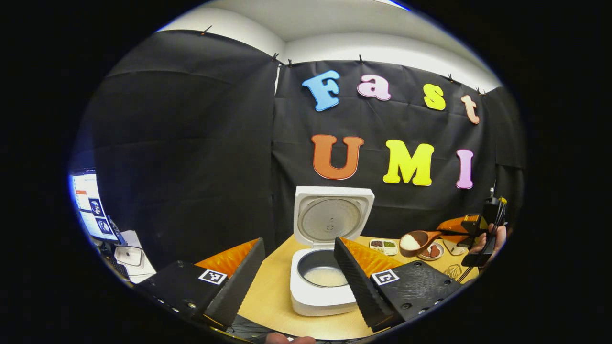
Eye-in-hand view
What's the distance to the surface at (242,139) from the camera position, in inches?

I'd say 30.9 inches.

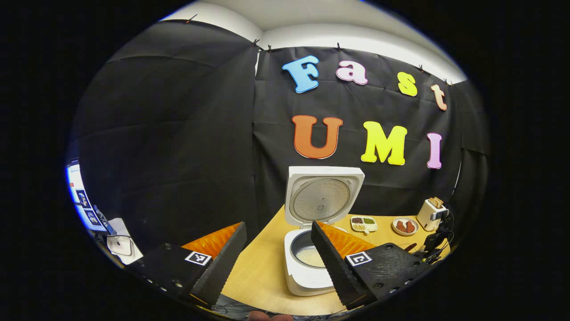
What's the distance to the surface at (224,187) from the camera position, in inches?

I'd say 30.1 inches.

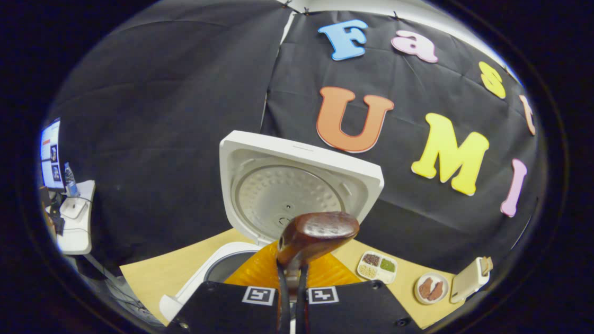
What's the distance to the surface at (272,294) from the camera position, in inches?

I'd say 2.3 inches.

